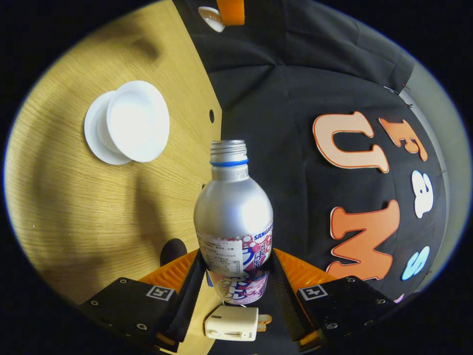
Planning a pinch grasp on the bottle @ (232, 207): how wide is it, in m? I'd estimate 0.053 metres.
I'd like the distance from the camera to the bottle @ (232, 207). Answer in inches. It's about 3.8 inches away.
